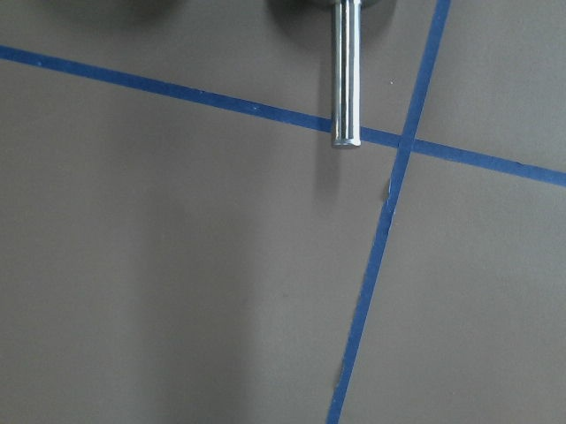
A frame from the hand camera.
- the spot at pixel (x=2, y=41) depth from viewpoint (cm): 31.2
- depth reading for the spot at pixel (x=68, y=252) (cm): 32.8
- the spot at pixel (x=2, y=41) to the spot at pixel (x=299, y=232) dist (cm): 27.3
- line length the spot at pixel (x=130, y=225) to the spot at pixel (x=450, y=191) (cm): 25.2
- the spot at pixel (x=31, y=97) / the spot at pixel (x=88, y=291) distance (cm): 15.9
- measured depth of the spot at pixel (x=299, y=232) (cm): 32.2
